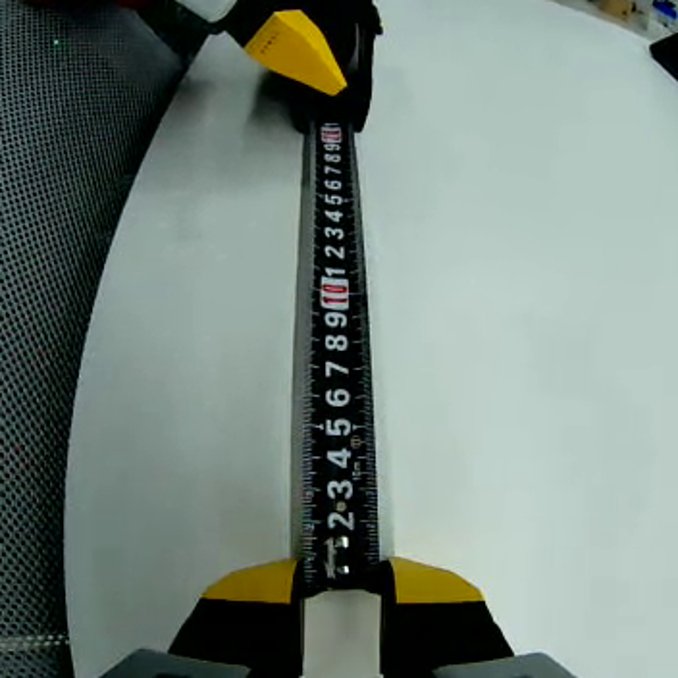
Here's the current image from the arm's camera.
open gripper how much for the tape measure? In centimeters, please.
Around 2.0 centimetres across.

